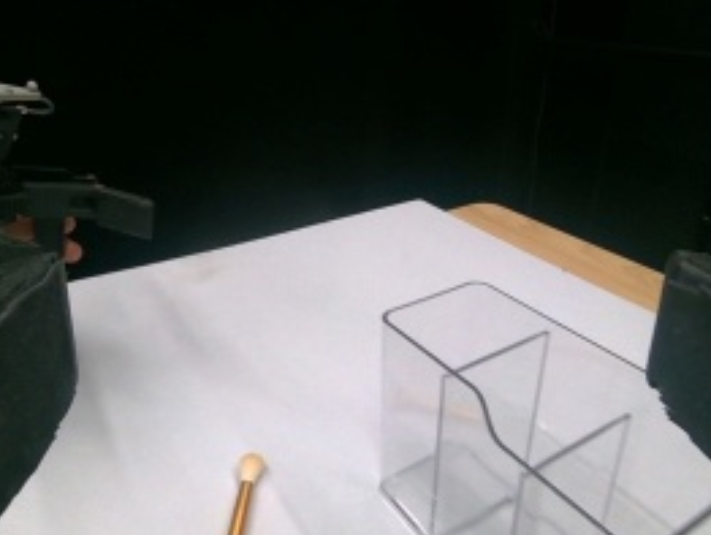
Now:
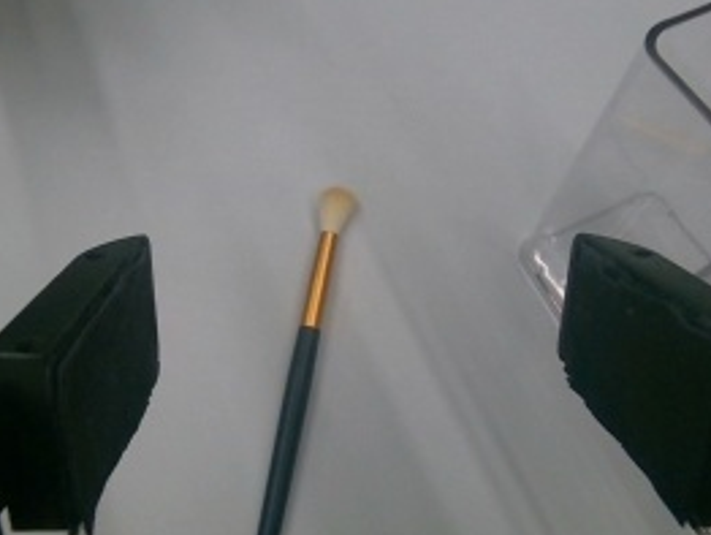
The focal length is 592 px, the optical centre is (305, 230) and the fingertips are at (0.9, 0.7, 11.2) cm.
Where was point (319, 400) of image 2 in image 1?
out of view
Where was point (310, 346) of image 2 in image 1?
out of view
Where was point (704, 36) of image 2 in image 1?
[418, 320]
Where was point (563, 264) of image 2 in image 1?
[404, 489]
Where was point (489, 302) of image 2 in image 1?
[361, 520]
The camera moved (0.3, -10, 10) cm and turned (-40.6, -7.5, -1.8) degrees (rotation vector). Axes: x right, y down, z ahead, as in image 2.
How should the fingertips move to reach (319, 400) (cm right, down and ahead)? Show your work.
In image 1: out of view, so can't triangulate
Estimated depth: about 19.0 cm
Right of the camera = (x - centre x) * depth / focal length = (319 - 305) * 19.0 / 592 = 0.4 cm
Down from the camera = (y - centre y) * depth / focal length = (400 - 230) * 19.0 / 592 = 5.5 cm
Offset = (right, down, depth) - fingertips = (0.4, 5.5, 19.0) - (0.9, 0.7, 11.2) = (-0.5, 4.8, 7.8) cm
Between the fingers? no
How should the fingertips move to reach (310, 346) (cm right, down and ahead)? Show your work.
In image 1: out of view, so can't triangulate
Estimated depth: about 19.2 cm
Right of the camera = (x - centre x) * depth / focal length = (310 - 305) * 19.2 / 592 = 0.2 cm
Down from the camera = (y - centre y) * depth / focal length = (346 - 230) * 19.2 / 592 = 3.8 cm
Offset = (right, down, depth) - fingertips = (0.2, 3.8, 19.2) - (0.9, 0.7, 11.2) = (-0.7, 3.1, 8.0) cm
Between the fingers? no
